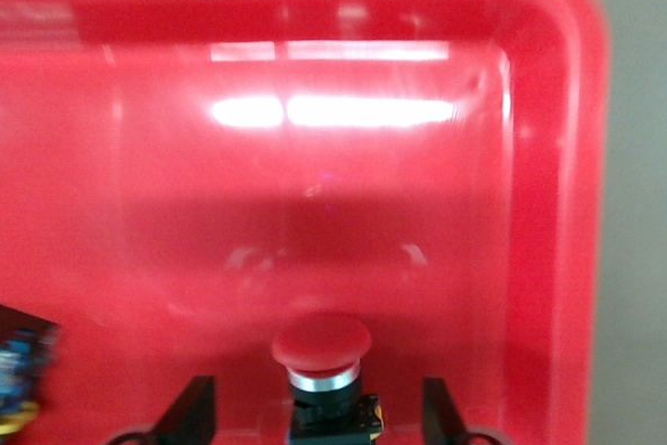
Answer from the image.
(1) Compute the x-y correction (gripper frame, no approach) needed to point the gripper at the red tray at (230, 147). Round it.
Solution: 4 centimeters left / 9 centimeters up
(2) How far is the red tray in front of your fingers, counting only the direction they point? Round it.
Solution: 2 centimeters
